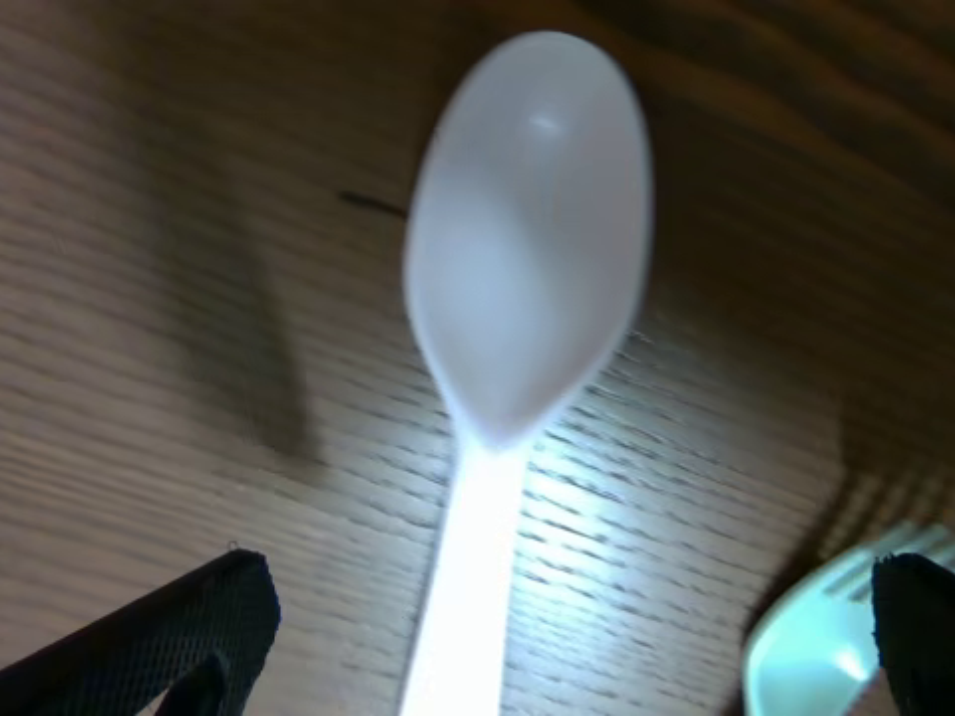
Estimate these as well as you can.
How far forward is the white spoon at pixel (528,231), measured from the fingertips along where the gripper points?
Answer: Looks like 22 mm.
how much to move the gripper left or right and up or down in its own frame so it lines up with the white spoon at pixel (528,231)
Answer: It's 5 mm to the left and 47 mm up in the gripper's frame.
